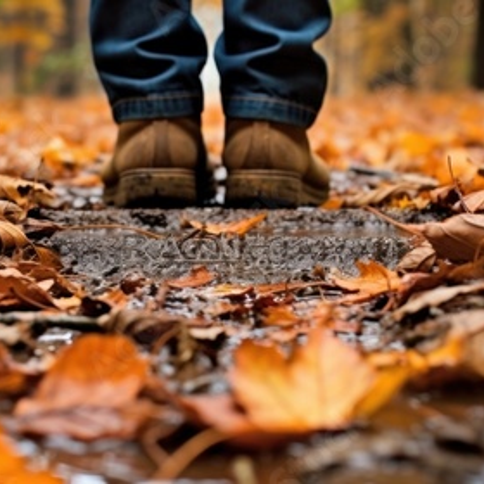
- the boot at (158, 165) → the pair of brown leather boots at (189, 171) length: 0.03 m
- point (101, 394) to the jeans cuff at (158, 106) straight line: 0.60 m
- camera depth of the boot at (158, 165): 1.34 m
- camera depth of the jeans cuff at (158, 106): 1.34 m
